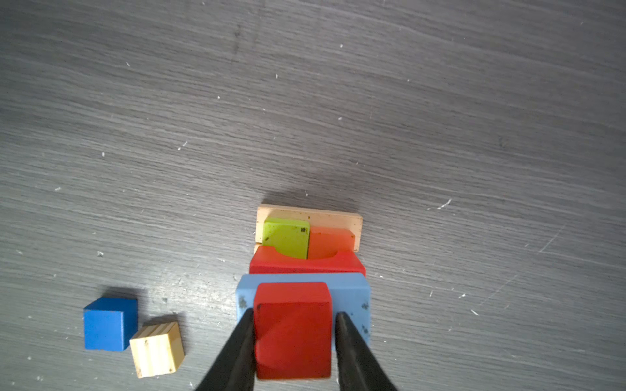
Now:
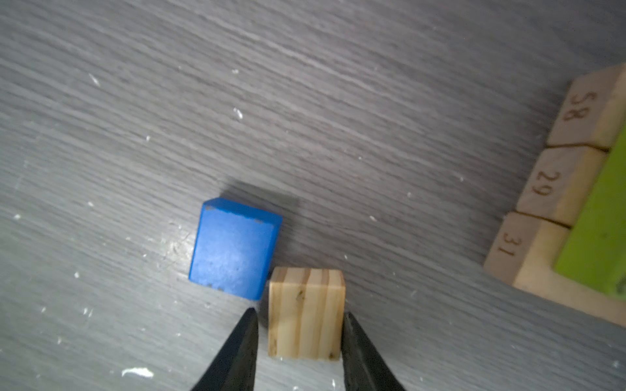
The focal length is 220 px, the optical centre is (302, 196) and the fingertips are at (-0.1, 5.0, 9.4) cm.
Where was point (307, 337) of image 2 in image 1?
[155, 363]
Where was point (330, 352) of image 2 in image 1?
[169, 368]
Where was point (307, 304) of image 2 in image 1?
[150, 346]
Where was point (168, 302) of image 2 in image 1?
[85, 360]
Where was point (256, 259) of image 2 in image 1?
[117, 331]
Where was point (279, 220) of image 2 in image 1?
[135, 303]
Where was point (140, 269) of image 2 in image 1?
[66, 346]
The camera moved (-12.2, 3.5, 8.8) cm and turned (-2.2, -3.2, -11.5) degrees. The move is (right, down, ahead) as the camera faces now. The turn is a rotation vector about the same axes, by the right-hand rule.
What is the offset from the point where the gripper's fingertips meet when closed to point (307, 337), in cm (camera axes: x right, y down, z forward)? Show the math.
Match in image 1: (155, 363)
Lens distortion: small
Without the rotation = (155, 363) rotated by (2.2, 3.2, 11.5) degrees = (148, 315)
Disparity in x = 148 - 307 = -159 px
Pixels from centre = 148 - 302 = -154 px
Depth = (focal length * move right - pixels from centre * move ahead) / disparity = (220 * (-12.2) - (-154) * 8.8) / (-159) = (-2684 - (-1355.2)) / (-159) = -1328.8 / (-159) = 8.4 cm
Right of the camera ~ 0.2 cm
Down from the camera ~ 5.1 cm
Offset = (right, down, depth) - fingertips = (0.2, 5.1, 8.4) - (-0.1, 5.0, 9.4) = (0.3, 0.1, -1.0) cm
Is that point where the fingertips would close? yes
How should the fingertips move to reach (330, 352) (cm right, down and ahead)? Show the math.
Match in image 1: (169, 368)
Lens distortion: small
Without the rotation = (169, 368) rotated by (2.2, 3.2, 11.5) degrees = (160, 323)
Disparity in x = 160 - 330 = -170 px
Pixels from centre = 160 - 302 = -142 px
Depth = (focal length * move right - pixels from centre * move ahead) / disparity = (220 * (-12.2) - (-142) * 8.8) / (-170) = (-2684 - (-1249.6)) / (-170) = -1434.4 / (-170) = 8.4 cm
Right of the camera ~ 1.1 cm
Down from the camera ~ 5.6 cm
Offset = (right, down, depth) - fingertips = (1.1, 5.6, 8.4) - (-0.1, 5.0, 9.4) = (1.2, 0.6, -1.0) cm
Is that point where the fingertips would close? yes
